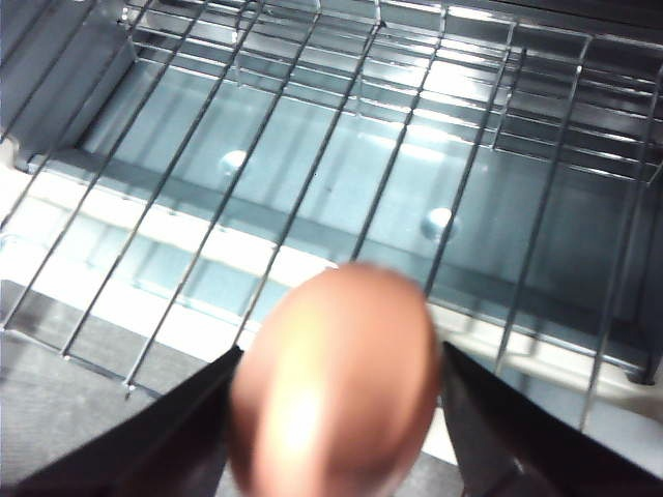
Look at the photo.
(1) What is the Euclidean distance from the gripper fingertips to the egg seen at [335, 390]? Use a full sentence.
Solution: The straight-line distance between the gripper tips and the egg seen at [335, 390] is 3.4 cm.
